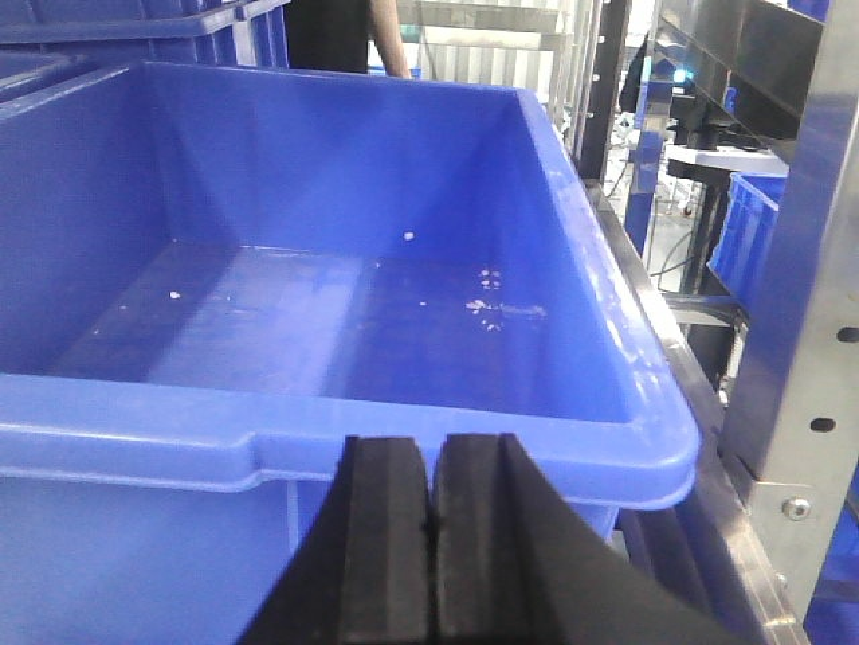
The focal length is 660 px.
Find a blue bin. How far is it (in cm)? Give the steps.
Location: (741, 254)
Edges: (730, 290), (760, 175)
Size in pixels = sqrt((760 - 730)^2 + (290 - 175)^2) = 119 px
True size: about 18.2 cm
Distance from the camera = focal length * true size / size in pixels = 660 * 18.2 / 119 = 100.9 cm
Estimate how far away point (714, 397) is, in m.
0.48
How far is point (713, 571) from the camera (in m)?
0.33
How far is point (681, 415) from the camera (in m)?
0.19
